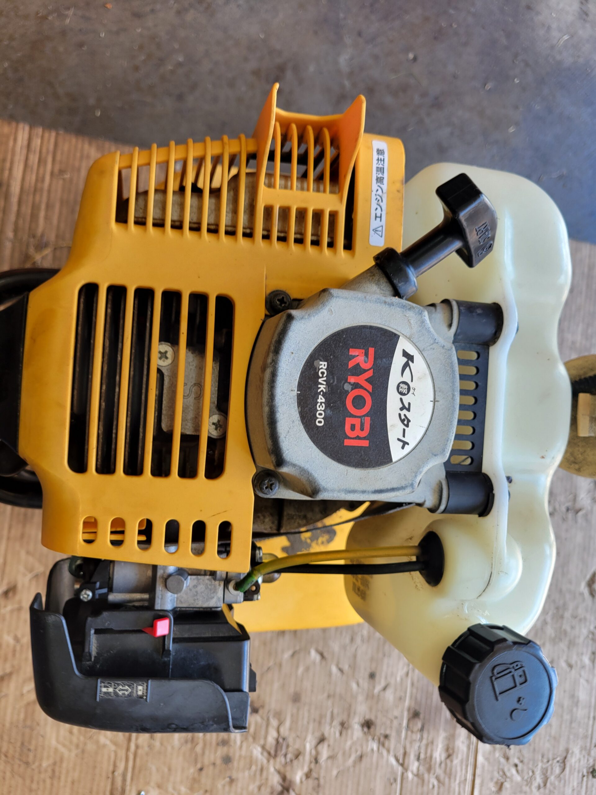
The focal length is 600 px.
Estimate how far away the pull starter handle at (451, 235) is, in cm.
28.2
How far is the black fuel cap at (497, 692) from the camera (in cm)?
30.3
